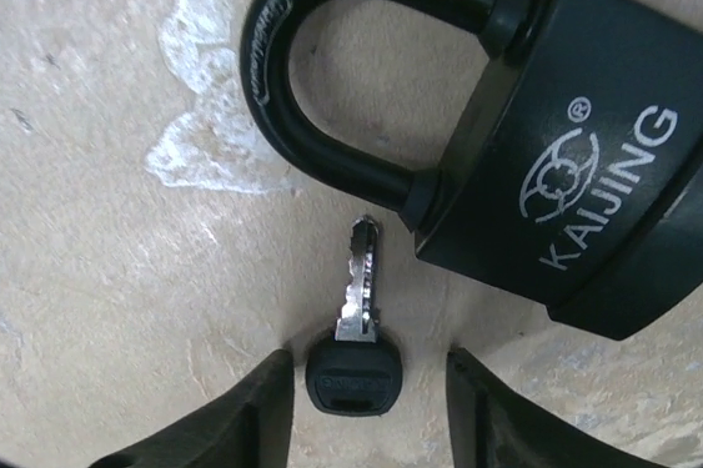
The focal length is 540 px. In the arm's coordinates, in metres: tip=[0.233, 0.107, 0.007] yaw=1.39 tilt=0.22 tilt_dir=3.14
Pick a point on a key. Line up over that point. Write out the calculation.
Key: at (352, 371)
Going straight down, the gripper lands at: (370, 359)
Error right in the image ≈ -0.005 m
Error up in the image ≈ 0.000 m
Image right, in the arm's axes = (cos(yaw), sin(yaw)) = (cos(1.39), sin(1.39)) = (0.180, 0.984)
Image up, in the arm's axes = (-sin(yaw), cos(yaw)) = (-0.984, 0.180)
Move = error right × image right + error up × image up = -0.005 × (0.180, 0.984) + 0.000 × (-0.984, 0.180) = (-0.001, -0.005) m
Target = tip + move = (0.233, 0.107) + (-0.001, -0.005) = (0.232, 0.102) m
Length of the move = √((-0.001)² + (-0.005)²) = 0.005 m
Lined up before moving (within 0.02 m)? 0.005 < 0.02, so yes
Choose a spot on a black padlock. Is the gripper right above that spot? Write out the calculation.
Black padlock: at (636, 159)
Going straight down, the gripper lands at: (370, 359)
Error right in the image ≈ 0.043 m
Error up in the image ≈ 0.071 m
Image right, in the arm's axes = (cos(yaw), sin(yaw)) = (cos(1.39), sin(1.39)) = (0.180, 0.984)
Image up, in the arm's axes = (-sin(yaw), cos(yaw)) = (-0.984, 0.180)
Move = error right × image right + error up × image up = 0.043 × (0.180, 0.984) + 0.071 × (-0.984, 0.180) = (-0.062, 0.055) m
Target = tip + move = (0.233, 0.107) + (-0.062, 0.055) = (0.171, 0.162) m
Length of the move = √((-0.062)² + 0.055²) = 0.083 m
Lined up (within 0.02 m)? 0.083 ≥ 0.02, so no
